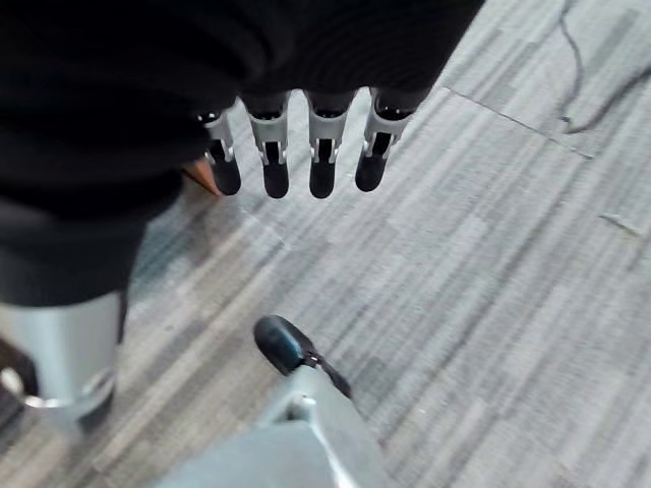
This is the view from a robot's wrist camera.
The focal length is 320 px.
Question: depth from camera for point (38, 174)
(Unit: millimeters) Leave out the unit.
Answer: 70

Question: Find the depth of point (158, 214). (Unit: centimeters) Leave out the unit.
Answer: 10.0

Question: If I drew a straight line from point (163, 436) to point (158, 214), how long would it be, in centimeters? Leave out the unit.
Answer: 58.1

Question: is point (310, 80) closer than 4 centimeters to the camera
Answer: No

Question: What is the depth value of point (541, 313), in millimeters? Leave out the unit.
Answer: 560

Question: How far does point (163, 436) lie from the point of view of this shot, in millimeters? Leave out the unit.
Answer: 542

